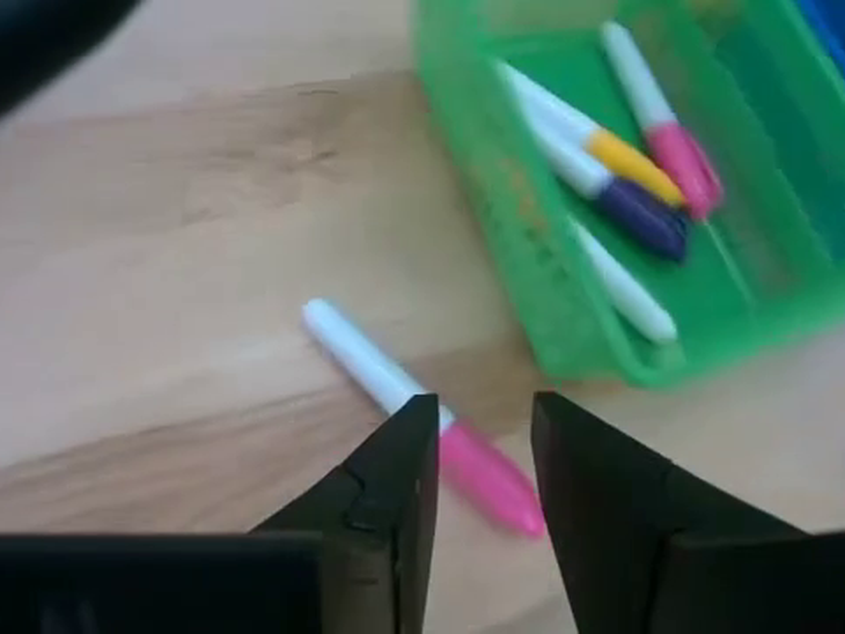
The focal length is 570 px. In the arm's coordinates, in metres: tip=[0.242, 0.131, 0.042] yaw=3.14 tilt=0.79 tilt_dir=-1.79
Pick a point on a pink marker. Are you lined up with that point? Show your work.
Pink marker: pixel (483, 476)
Going straight down, the gripper lands at: (435, 468)
Error right in the image ≈ 0.012 m
Error up in the image ≈ -0.003 m
Image right, in the arm's axes = (cos(yaw), sin(yaw)) = (cos(3.14), sin(3.14)) = (-1.000, 0.002)
Image up, in the arm's axes = (-sin(yaw), cos(yaw)) = (-0.002, -1.000)
Move = error right * image right + error up * image up = 0.012 * (-1.000, 0.002) + (-0.003) * (-0.002, -1.000) = (-0.012, 0.003) m
Goal = tip + move = (0.242, 0.131) + (-0.012, 0.003) = (0.230, 0.134) m
Length of the move = sqrt((-0.012)^2 + 0.003^2) = 0.012 m
Lined up (within 0.02 m)? 0.012 < 0.02, so yes
